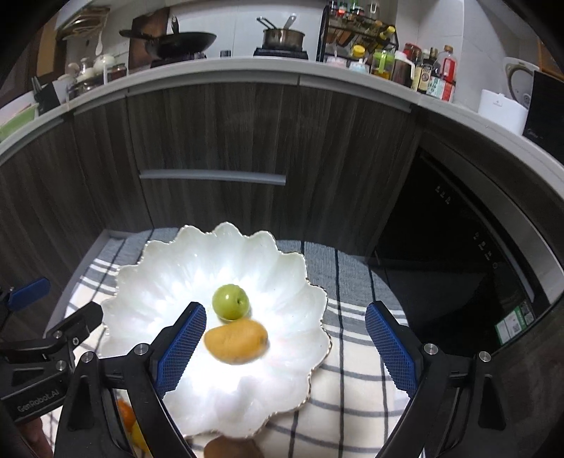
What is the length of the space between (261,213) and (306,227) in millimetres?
187

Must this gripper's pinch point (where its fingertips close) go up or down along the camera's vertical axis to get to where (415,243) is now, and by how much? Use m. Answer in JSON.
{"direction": "up", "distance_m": 0.033}

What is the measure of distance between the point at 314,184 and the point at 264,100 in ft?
1.07

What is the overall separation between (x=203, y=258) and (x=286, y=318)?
153mm

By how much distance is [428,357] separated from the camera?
0.06 metres

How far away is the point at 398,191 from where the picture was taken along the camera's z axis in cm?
68.0

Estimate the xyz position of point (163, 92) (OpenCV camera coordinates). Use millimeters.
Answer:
(-390, -477, 488)

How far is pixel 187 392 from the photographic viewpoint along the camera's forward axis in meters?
0.19

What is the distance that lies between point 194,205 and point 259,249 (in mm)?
598

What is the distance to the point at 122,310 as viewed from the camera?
21.9cm

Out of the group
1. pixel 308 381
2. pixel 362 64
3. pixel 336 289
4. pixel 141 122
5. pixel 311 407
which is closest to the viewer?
pixel 308 381

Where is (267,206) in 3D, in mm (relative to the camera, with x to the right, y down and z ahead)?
(-68, -133, 793)

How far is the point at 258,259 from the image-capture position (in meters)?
0.32

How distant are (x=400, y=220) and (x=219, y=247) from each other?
0.61 m

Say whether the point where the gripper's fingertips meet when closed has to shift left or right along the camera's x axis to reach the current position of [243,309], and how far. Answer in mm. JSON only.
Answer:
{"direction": "left", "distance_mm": 52}

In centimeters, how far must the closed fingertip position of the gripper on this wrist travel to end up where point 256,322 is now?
13.0

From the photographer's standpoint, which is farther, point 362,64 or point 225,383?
point 362,64

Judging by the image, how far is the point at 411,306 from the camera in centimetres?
55.4

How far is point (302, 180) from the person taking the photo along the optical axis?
716 millimetres

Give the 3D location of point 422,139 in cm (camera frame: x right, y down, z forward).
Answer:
(42.1, -31.7, 51.7)

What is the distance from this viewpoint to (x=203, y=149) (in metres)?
0.64

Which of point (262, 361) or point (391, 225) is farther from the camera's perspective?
point (391, 225)

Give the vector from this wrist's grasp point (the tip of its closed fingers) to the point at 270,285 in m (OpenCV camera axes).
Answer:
(-0.022, 0.026, 0.178)

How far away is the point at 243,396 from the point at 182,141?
0.73 m

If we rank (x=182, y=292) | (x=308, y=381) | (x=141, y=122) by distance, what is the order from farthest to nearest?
(x=141, y=122) → (x=182, y=292) → (x=308, y=381)

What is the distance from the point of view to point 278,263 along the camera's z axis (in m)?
0.30

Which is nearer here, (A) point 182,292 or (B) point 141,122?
(A) point 182,292
